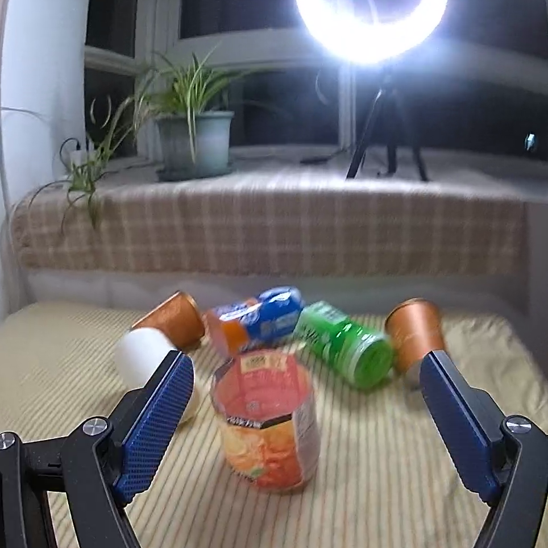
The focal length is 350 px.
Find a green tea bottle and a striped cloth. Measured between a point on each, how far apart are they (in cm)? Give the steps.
Green tea bottle: at (359, 354), depth: about 34.4 cm
Striped cloth: at (378, 536), depth: about 20.1 cm
Gap in the image plane: about 11.4 cm
Depth gap = 34.4 - 20.1 = 14.3 cm
Distance = sqrt(gap in the image plane^2 + depth gap^2) = sqrt(11.4^2 + 14.3^2) = 18.3 cm
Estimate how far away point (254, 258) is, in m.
0.515
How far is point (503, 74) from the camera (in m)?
1.037
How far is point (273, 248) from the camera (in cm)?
50.9
